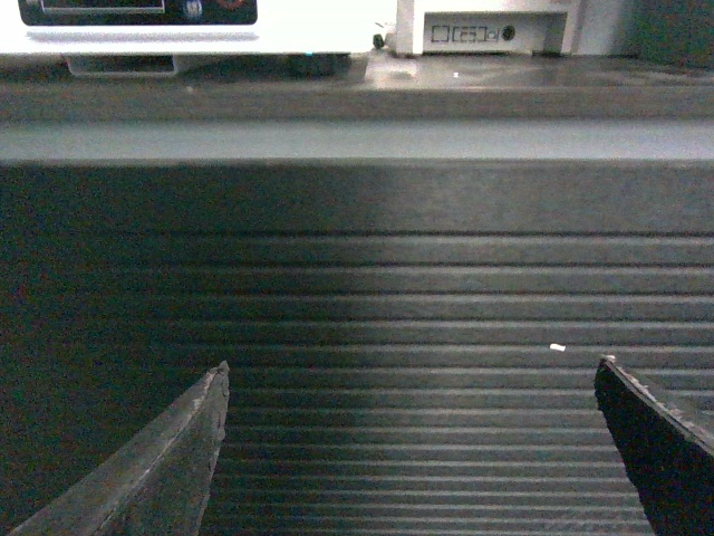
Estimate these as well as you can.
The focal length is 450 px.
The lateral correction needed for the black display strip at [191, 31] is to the left.
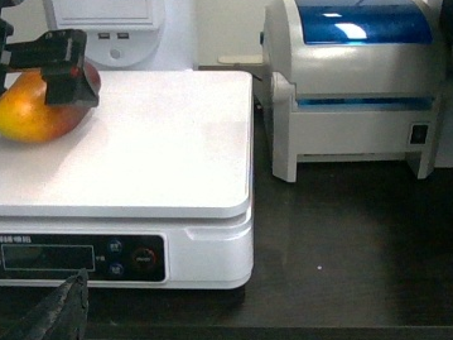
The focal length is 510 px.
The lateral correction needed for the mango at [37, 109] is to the left.
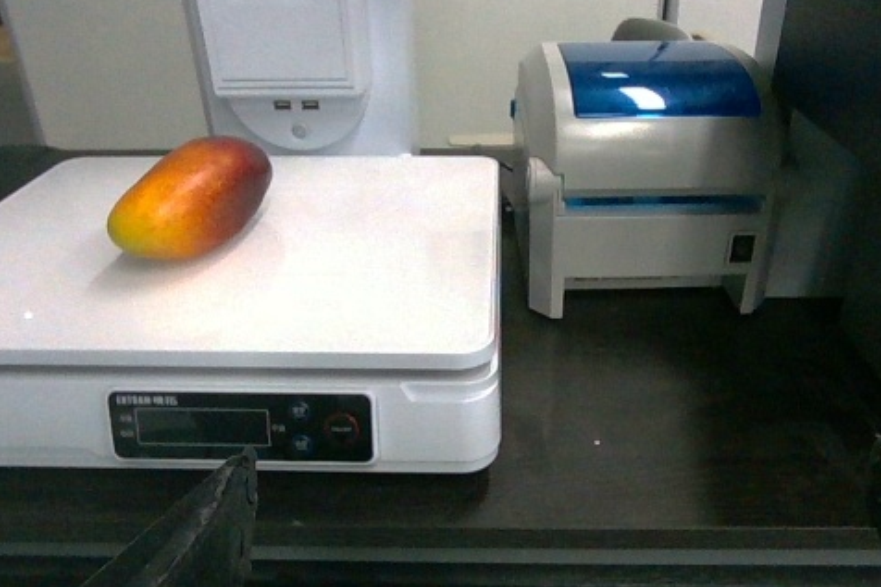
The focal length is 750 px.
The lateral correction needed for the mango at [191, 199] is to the left.
